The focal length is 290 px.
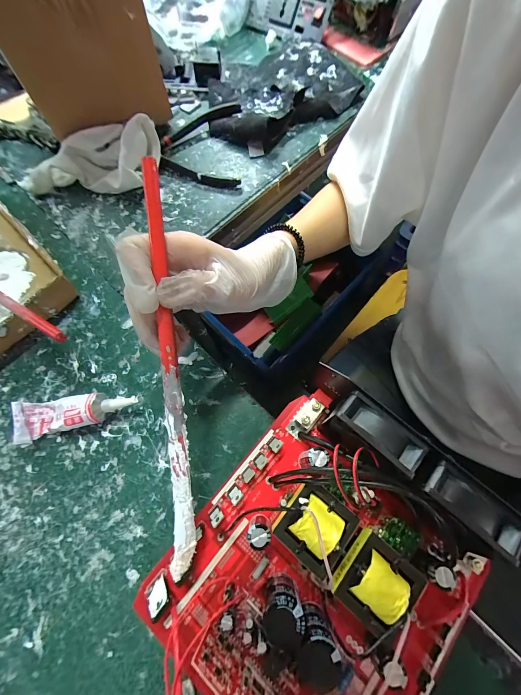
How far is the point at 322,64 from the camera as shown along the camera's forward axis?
0.359 meters

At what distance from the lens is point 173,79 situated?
368mm

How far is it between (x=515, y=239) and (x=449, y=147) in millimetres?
70

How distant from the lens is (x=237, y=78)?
1.252ft

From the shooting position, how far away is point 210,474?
0.778ft

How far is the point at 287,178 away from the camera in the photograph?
0.352m

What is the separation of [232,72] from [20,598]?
0.596 metres

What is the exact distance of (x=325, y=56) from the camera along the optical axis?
1.182 feet

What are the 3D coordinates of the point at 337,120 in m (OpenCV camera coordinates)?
(0.096, -0.285, 0.359)

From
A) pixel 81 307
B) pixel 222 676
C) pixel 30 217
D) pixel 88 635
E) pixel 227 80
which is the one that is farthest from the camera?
pixel 227 80

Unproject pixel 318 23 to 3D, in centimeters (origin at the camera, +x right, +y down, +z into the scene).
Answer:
(7.6, -42.8, 37.9)

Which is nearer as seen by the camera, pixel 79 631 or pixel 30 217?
pixel 79 631

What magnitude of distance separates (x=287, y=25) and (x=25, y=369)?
54.8 centimetres

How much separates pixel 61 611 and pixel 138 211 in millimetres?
361

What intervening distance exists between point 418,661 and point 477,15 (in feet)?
1.222

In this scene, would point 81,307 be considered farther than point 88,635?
Yes

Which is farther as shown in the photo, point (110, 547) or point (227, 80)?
point (227, 80)

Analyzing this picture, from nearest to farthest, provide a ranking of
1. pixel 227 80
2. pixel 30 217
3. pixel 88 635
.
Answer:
pixel 88 635
pixel 30 217
pixel 227 80

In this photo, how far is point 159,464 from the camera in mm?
239

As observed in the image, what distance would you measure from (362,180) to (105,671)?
17.28 inches

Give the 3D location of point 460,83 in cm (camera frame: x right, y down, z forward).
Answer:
(10.8, -14.2, 15.4)

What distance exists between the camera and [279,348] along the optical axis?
80.0 cm

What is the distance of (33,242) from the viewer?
27.8 centimetres
